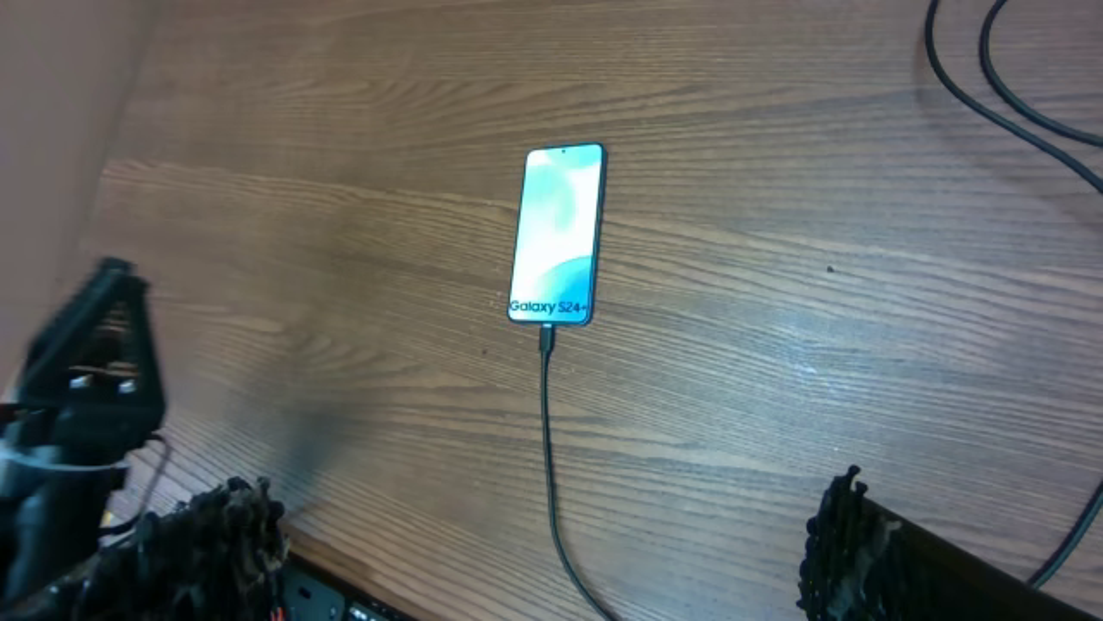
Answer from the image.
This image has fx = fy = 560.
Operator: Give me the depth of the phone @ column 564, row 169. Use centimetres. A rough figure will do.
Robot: 49 cm
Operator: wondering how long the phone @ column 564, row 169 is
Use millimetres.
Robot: 158 mm
